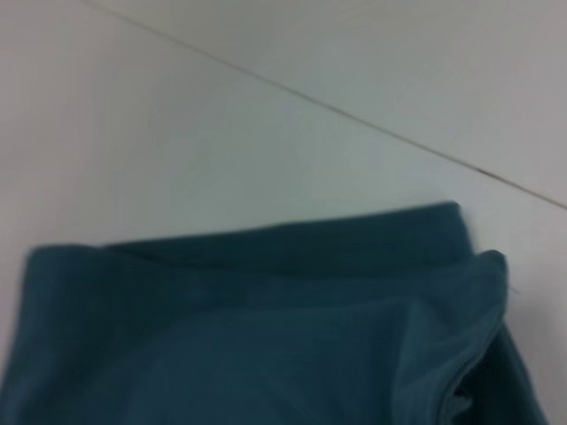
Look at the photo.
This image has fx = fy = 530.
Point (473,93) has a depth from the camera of 38.1 cm.
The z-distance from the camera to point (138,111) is 37.4 cm.
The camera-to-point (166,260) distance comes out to 31.9 cm.
